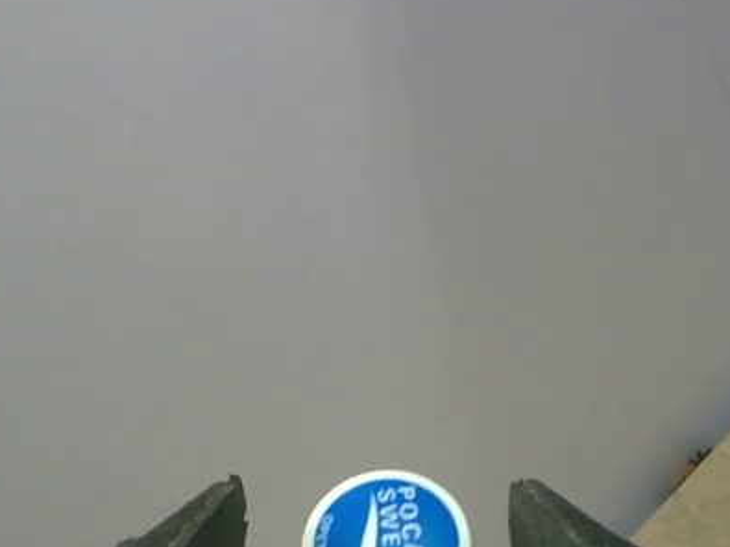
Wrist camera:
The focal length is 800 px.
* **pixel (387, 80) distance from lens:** 24.6 inches
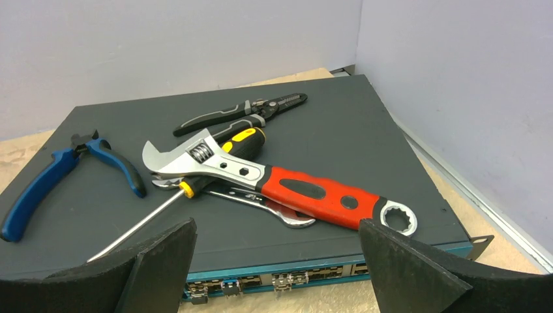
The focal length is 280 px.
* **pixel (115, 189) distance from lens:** 11.4 inches
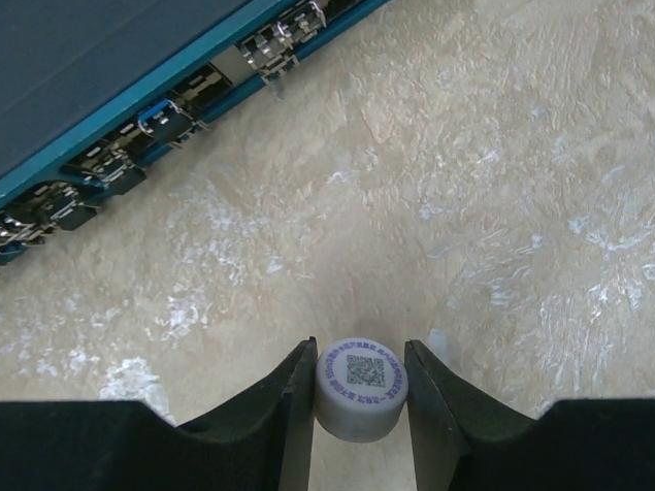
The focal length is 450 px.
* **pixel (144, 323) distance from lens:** 7.3 inches
